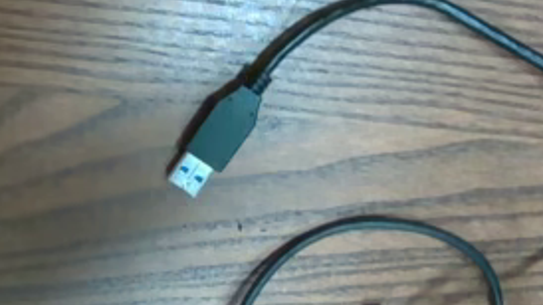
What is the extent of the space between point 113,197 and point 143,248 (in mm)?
22

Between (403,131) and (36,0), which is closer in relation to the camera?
(36,0)

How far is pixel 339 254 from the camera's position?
244 mm

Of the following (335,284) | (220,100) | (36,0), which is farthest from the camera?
(335,284)

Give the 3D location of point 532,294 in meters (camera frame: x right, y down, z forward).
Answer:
(0.103, 0.057, 0.268)

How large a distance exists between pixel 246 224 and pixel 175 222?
0.085 ft

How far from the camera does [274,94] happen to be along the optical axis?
22.5 cm

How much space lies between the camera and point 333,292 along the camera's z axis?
247 millimetres

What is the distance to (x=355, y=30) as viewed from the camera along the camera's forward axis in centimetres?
22.8

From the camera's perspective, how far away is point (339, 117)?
233 mm

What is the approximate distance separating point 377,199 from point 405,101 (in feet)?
0.118

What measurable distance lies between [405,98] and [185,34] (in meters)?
0.081

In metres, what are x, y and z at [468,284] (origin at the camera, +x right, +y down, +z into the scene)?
(0.076, 0.052, 0.261)

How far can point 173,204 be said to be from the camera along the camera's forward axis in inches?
8.83

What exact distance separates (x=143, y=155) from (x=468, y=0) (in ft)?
0.403

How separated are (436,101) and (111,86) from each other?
0.114 meters

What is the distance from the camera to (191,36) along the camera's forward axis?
0.214m

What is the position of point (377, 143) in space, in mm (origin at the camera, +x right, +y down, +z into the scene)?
(37, -3, 238)

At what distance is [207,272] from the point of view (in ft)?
0.762

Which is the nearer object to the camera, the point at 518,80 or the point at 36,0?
the point at 36,0

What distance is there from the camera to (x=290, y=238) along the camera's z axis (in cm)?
23.8

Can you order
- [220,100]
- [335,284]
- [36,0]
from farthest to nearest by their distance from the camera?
[335,284] → [220,100] → [36,0]
